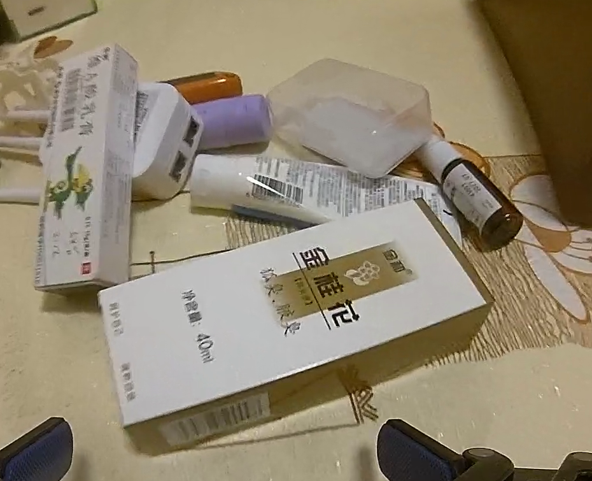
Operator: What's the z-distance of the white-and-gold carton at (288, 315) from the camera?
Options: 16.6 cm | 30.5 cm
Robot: 16.6 cm
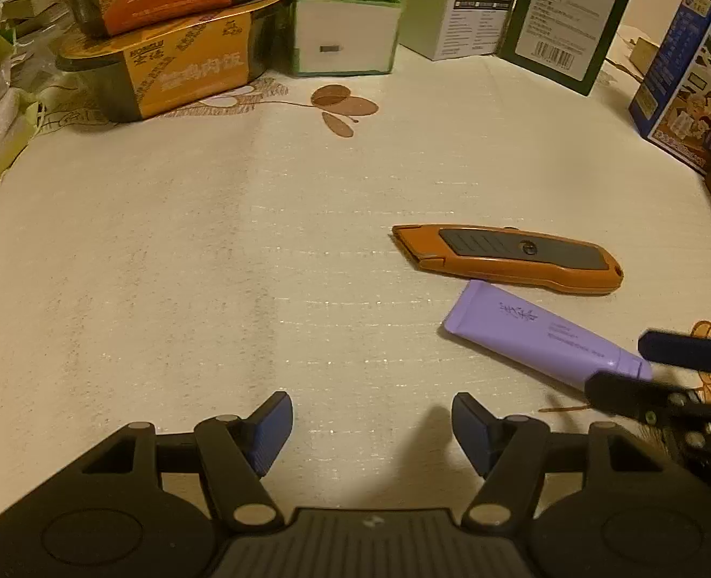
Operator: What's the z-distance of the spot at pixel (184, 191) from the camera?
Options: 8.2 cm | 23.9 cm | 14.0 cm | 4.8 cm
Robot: 23.9 cm
